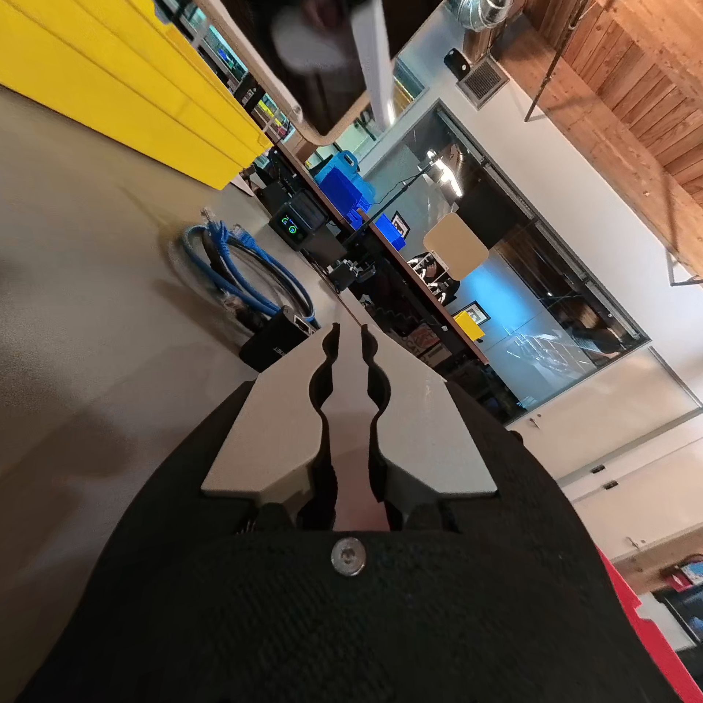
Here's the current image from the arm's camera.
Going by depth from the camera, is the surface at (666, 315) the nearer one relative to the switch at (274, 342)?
no
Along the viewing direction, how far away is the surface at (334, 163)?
Roughly 217.6 centimetres.
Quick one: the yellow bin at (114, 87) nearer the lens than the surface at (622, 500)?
yes
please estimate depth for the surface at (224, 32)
Its depth is about 45.8 centimetres.
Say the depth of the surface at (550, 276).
That's 354.0 centimetres.
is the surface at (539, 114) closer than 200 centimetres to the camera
no
